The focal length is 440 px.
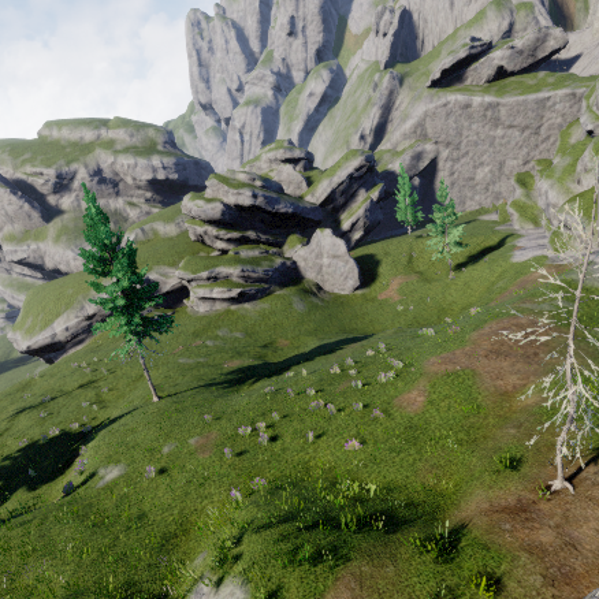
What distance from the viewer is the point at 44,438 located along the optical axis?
102ft

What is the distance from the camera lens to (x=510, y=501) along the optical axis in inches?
520

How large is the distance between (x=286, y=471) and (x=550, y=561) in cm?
1100

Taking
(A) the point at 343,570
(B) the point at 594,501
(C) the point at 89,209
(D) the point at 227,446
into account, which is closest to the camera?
(A) the point at 343,570

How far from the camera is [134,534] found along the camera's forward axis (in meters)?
17.1

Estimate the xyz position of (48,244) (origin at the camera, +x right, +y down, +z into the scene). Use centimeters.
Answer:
(-4116, -886, 7032)

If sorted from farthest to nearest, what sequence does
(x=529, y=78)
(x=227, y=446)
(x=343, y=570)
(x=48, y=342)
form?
(x=529, y=78) > (x=48, y=342) > (x=227, y=446) > (x=343, y=570)

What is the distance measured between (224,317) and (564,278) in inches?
1328

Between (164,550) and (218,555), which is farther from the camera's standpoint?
(164,550)

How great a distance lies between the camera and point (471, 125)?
7087cm

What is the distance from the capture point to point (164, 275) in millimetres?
58462

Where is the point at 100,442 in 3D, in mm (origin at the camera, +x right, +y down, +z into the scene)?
(-12745, 9151, 26242)

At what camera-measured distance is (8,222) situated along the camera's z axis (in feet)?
238

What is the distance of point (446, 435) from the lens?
18.8 meters

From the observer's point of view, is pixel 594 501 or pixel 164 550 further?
pixel 164 550

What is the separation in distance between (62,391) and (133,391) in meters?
8.88

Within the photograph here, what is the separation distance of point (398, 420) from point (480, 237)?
4563 cm

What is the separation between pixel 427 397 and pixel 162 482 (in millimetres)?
13753

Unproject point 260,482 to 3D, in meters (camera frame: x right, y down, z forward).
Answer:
(-1.73, 8.08, 18.40)

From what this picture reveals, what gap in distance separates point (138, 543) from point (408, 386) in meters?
15.0

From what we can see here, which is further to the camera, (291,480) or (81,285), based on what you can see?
(81,285)

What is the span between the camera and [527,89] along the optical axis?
6788cm

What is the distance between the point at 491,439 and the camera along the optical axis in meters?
17.3
